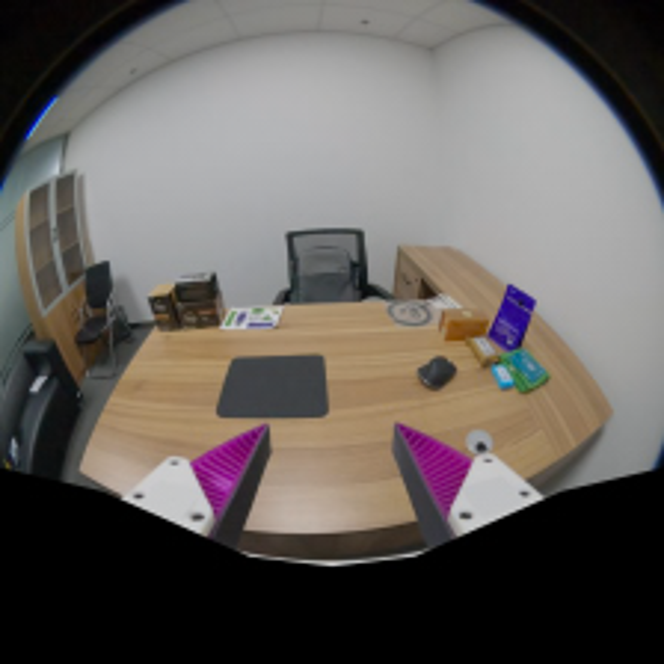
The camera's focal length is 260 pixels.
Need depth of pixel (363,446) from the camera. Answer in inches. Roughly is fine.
19 in from the camera.
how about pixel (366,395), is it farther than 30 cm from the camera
yes
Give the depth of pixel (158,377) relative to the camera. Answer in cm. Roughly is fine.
Looks like 61 cm.
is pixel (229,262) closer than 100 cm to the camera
no
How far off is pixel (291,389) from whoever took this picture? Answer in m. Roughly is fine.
That's 0.60 m.
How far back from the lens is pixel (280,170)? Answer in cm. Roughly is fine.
That's 154 cm.
